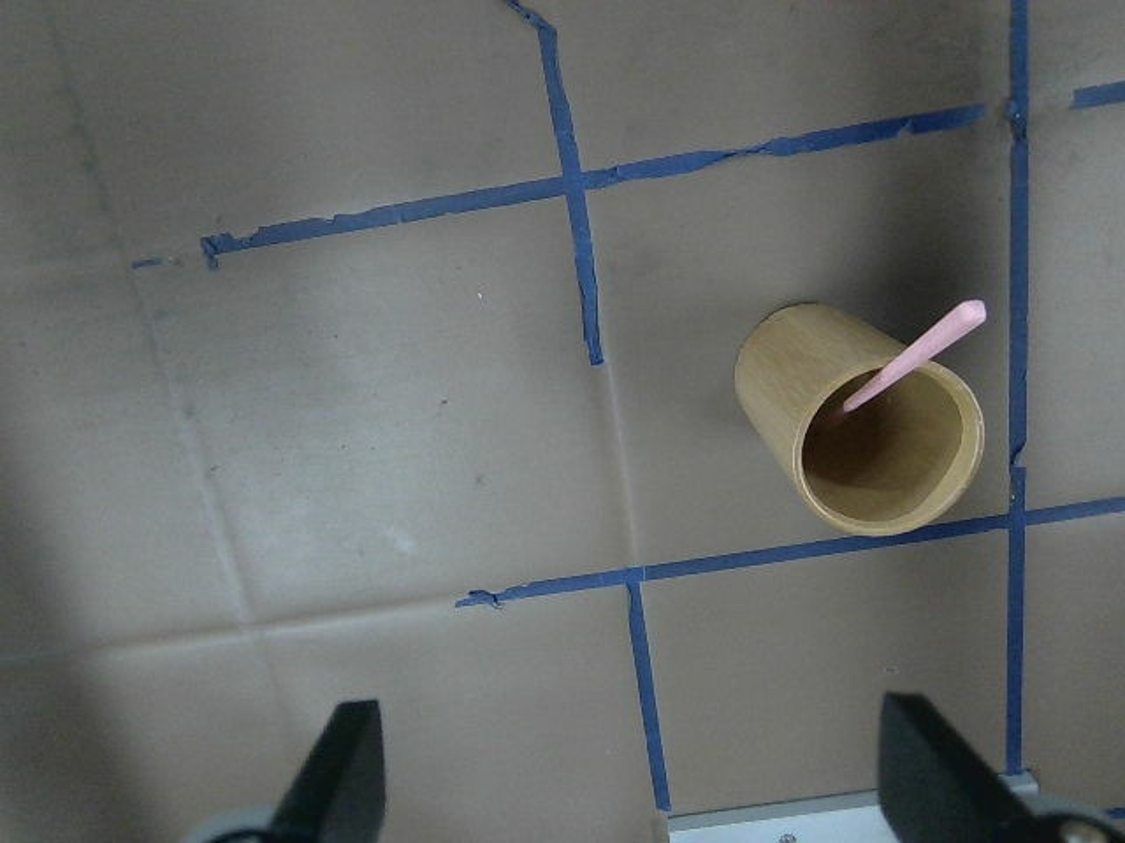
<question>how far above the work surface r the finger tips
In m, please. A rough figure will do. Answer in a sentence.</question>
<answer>I'd estimate 0.32 m.</answer>
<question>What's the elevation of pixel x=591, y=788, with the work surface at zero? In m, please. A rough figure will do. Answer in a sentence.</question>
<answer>It's 0.00 m up.</answer>
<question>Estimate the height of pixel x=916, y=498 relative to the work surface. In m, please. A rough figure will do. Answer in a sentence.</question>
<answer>It's 0.12 m up.</answer>
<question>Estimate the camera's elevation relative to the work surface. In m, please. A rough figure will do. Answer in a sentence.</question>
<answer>The camera is at 0.45 m.</answer>
